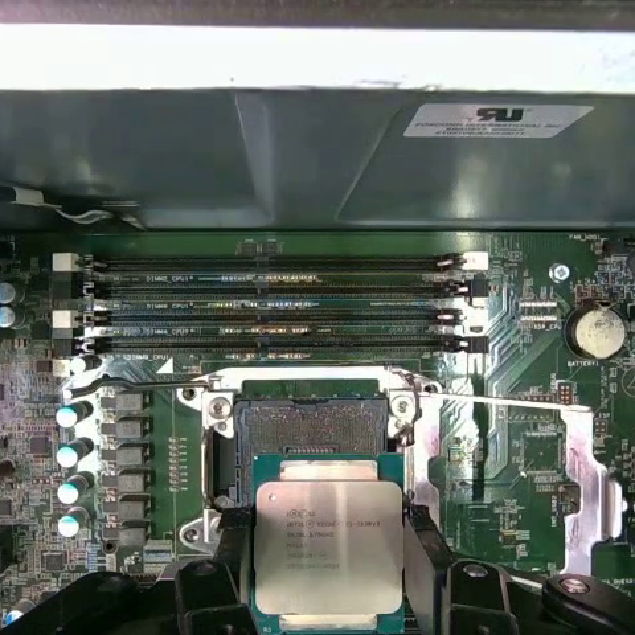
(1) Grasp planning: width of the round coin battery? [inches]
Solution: 0.9 inches
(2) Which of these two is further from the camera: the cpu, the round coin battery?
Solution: the round coin battery
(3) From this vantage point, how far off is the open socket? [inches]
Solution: 8.0 inches
